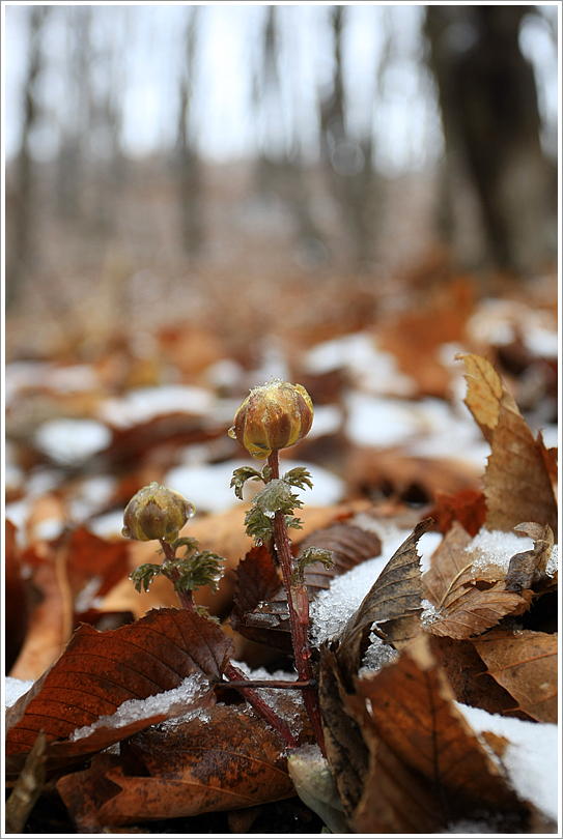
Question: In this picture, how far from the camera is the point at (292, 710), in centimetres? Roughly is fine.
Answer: roughly 18 cm

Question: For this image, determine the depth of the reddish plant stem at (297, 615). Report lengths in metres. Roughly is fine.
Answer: roughly 0.17 m

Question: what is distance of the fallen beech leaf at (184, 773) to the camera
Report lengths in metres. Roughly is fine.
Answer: roughly 0.16 m

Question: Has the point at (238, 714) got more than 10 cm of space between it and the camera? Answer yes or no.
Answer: yes

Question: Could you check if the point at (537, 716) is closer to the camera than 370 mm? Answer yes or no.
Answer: yes

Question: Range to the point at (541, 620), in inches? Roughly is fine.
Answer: roughly 7 in

